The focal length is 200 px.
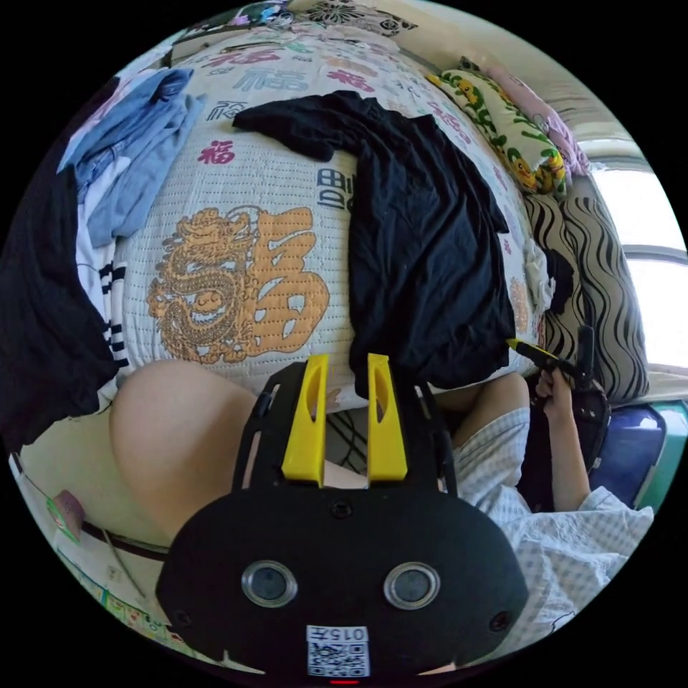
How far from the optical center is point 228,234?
179 mm

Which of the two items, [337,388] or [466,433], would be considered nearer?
[337,388]

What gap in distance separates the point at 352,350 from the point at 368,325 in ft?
0.122

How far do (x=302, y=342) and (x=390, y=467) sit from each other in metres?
0.184

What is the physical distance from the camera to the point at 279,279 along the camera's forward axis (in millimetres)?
208

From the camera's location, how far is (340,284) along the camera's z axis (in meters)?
0.240

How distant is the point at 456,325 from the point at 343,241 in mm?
236

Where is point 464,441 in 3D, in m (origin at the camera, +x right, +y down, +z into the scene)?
(0.299, 0.232, 0.438)

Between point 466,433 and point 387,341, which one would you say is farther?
point 466,433

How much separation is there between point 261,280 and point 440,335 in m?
0.276

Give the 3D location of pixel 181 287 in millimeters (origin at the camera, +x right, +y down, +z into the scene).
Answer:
(-176, -67, 162)

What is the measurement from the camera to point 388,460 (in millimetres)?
64

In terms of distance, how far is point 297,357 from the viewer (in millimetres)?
226

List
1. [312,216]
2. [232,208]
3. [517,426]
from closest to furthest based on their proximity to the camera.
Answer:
[232,208] → [312,216] → [517,426]

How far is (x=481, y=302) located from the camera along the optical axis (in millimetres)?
354

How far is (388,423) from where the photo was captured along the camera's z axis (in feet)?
0.253

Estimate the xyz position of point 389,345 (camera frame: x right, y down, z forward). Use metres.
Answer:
(0.056, -0.009, 0.270)

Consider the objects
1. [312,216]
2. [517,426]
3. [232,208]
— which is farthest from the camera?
[517,426]

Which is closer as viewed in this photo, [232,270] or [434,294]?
[232,270]

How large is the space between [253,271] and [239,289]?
0.025 metres

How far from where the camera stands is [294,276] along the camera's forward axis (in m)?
0.215

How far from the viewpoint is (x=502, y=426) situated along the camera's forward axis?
39.8cm

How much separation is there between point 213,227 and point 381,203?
0.229 m
